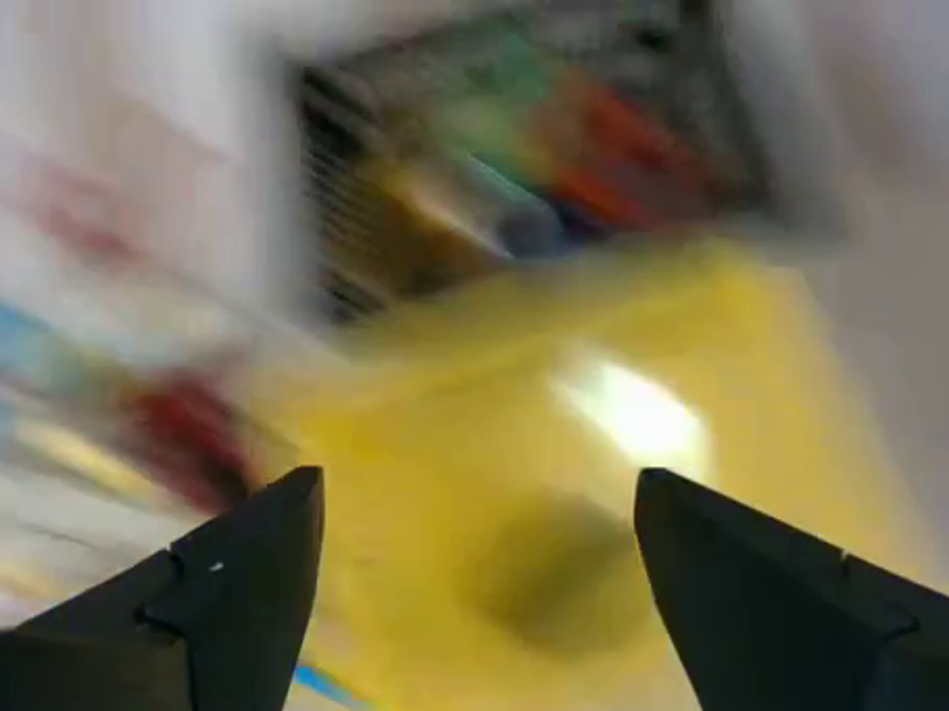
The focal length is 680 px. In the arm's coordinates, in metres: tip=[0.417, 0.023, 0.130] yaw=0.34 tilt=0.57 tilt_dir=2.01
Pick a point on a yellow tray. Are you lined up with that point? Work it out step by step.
Yellow tray: pixel (595, 368)
Where the gripper would land: (472, 508)
Offset right in the picture ≈ 0.046 m
Offset up in the picture ≈ 0.051 m
Picture right, in the arm's axes = (cos(yaw), sin(yaw)) = (cos(0.34), sin(0.34)) = (0.943, 0.333)
Picture up, in the arm's axes = (-sin(yaw), cos(yaw)) = (-0.333, 0.943)
Move = offset right × picture right + offset up × picture up = 0.046 × (0.943, 0.333) + 0.051 × (-0.333, 0.943) = (0.026, 0.063) m
Target = tip + move = (0.417, 0.023) + (0.026, 0.063) = (0.443, 0.086) m
Length of the move = √(0.026² + 0.063²) = 0.068 m
Lined up (within 0.02 m)? 0.068 ≥ 0.02, so no
